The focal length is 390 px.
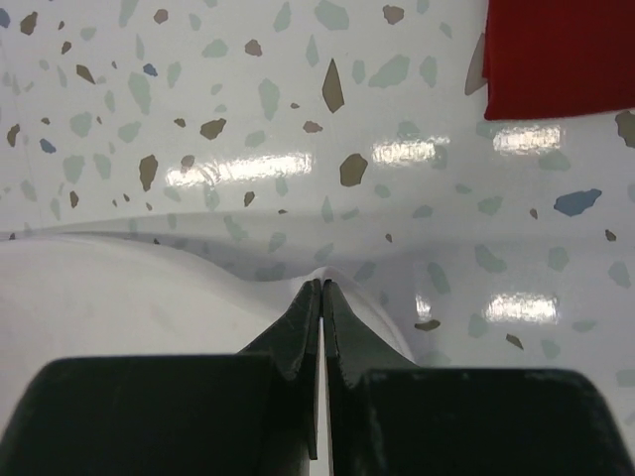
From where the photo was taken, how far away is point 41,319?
323mm

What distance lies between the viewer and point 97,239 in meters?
0.283

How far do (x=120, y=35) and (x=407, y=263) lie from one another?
227 millimetres

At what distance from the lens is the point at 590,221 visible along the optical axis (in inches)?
7.16

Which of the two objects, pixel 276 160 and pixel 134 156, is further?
pixel 134 156

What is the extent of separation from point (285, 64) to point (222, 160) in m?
0.067

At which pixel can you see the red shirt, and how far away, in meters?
[561, 59], 0.155 meters

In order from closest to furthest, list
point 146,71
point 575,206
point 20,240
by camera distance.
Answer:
point 575,206
point 146,71
point 20,240

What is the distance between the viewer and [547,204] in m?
0.186

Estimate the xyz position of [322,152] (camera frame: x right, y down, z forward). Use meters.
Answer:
(-0.001, -0.051, 0.217)

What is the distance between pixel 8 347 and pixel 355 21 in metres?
0.391

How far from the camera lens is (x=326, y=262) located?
0.229m

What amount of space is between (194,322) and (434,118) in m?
0.193

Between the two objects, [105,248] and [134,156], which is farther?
[105,248]

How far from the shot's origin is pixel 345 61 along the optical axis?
0.666ft

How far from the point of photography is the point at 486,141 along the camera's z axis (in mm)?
189

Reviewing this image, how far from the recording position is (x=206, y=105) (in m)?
0.234

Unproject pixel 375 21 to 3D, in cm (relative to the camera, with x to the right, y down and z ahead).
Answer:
(2.5, -11.2, 19.5)
